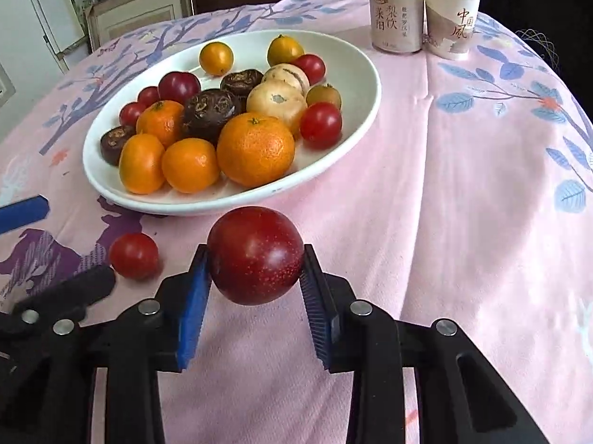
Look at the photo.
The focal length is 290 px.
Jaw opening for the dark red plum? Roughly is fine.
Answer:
about 4 cm
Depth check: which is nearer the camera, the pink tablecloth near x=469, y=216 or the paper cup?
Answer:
the pink tablecloth
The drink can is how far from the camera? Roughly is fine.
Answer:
about 25 cm
